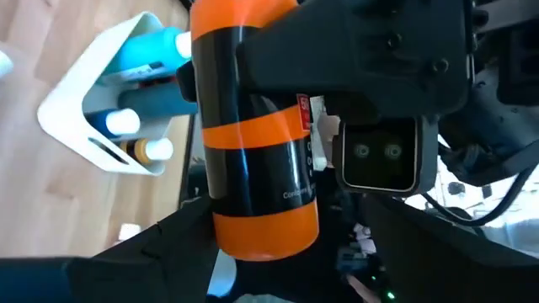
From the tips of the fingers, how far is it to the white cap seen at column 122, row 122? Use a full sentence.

The gap between the jaw tips and the white cap seen at column 122, row 122 is about 25.4 centimetres.

